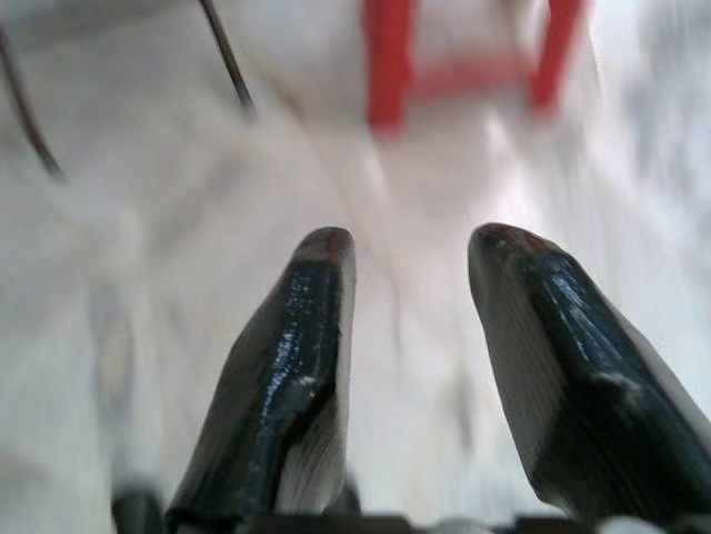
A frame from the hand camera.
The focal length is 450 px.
Q1. Out of the surface at (377, 317) and the surface at (190, 117), which is closer in? Tell me briefly.
A1. The closer one is the surface at (377, 317).

Q2. From where this photo was taken, how far away is the surface at (249, 211)? (Unit: cm) Tell me briefly.
A2. Roughly 83.8 cm from the viewpoint.

Q3. What is the distance between the camera and the surface at (529, 207)? (Unit: cm) Tell me briefly.
A3. Around 78.6 cm.

